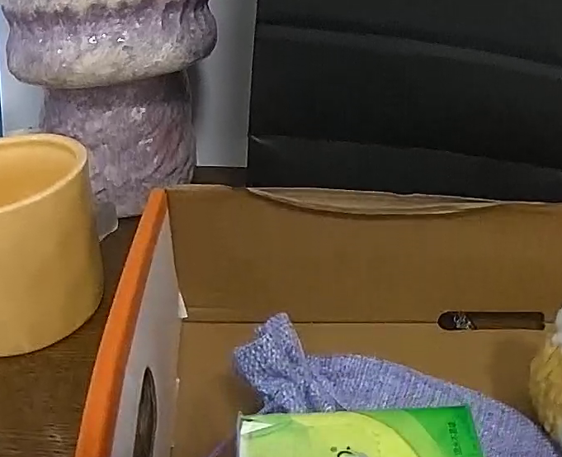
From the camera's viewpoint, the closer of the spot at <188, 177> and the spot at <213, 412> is the spot at <213, 412>.
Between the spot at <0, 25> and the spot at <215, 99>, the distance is 16.6 centimetres.
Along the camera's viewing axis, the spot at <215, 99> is 44.6 centimetres out.
